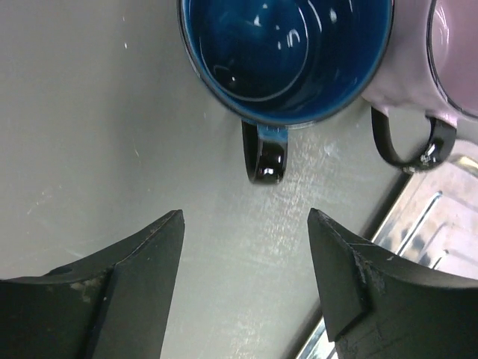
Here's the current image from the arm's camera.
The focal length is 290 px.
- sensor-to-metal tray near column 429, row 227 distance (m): 0.259
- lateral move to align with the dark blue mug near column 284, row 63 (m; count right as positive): +0.026
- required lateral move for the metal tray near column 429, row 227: right
